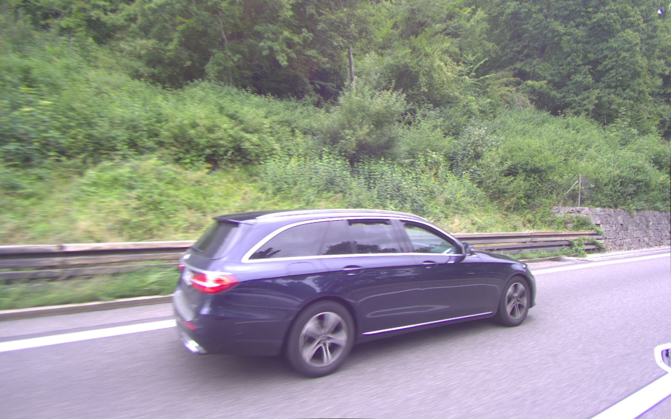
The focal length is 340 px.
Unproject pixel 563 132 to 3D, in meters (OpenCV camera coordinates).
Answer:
(11.50, -3.89, 17.53)

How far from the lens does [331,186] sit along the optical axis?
37.7ft

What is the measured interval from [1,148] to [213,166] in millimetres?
4813

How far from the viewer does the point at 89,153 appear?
893 centimetres

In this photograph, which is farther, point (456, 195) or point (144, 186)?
point (456, 195)

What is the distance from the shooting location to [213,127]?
10.6 meters

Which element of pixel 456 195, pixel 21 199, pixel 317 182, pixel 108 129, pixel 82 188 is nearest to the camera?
pixel 21 199

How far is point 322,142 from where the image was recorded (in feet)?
42.9

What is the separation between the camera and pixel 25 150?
776cm

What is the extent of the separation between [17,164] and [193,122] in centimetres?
419

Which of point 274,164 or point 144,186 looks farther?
point 274,164

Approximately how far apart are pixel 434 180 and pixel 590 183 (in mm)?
7271

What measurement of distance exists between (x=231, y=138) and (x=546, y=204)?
41.5ft

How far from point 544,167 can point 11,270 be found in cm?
1685

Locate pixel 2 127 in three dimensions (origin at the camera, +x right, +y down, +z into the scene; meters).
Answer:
(-7.57, -1.84, 7.75)

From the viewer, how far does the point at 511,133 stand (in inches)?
629

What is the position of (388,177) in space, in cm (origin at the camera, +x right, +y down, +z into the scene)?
(184, -119, 1254)

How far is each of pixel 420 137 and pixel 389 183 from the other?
3692 mm

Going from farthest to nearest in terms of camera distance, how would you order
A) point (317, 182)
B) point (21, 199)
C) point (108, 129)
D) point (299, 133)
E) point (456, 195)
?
point (456, 195), point (299, 133), point (317, 182), point (108, 129), point (21, 199)

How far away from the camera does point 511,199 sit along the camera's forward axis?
14.3 m

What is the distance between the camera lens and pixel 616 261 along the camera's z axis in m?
10.2

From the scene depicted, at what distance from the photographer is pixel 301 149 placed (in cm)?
1210

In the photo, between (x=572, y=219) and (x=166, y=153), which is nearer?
(x=166, y=153)
